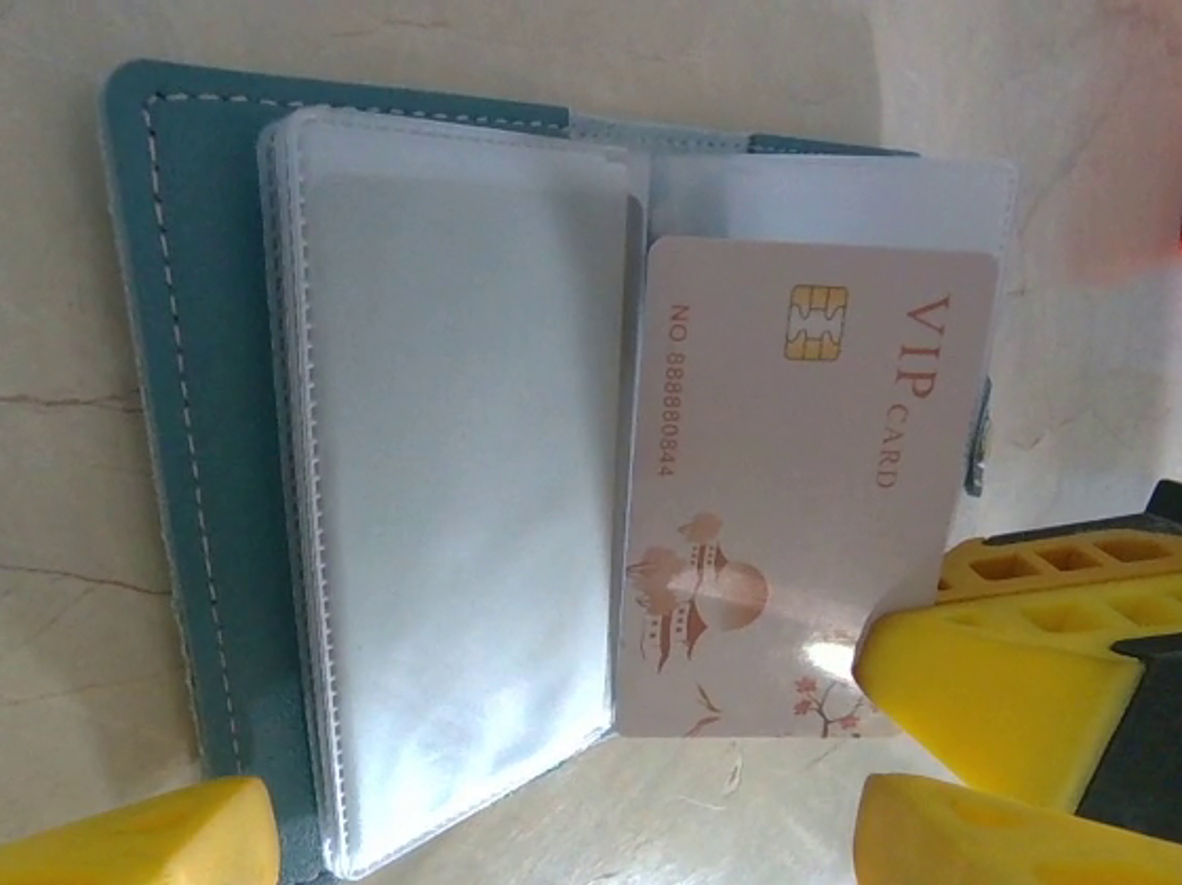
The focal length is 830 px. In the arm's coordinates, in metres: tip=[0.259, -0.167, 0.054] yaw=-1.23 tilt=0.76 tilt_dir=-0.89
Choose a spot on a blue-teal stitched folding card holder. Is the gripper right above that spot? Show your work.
Blue-teal stitched folding card holder: at (180, 422)
Spot straight below the gripper: (426, 734)
Error right in the picture ≈ -0.027 m
Error up in the picture ≈ 0.044 m
Picture right, in the arm's axes = (cos(yaw), sin(yaw)) = (cos(-1.23), sin(-1.23)) = (0.334, -0.942)
Picture up, in the arm's axes = (-sin(yaw), cos(yaw)) = (0.942, 0.334)
Move = error right * picture right + error up * picture up = -0.027 * (0.334, -0.942) + 0.044 * (0.942, 0.334) = (0.032, 0.040) m
New position = tip + move = (0.259, -0.167) + (0.032, 0.040) = (0.291, -0.127) m
Length of the move = sqrt(0.032^2 + 0.040^2) = 0.051 m
Lined up (within 0.02 m)? 0.051 >= 0.02, so no
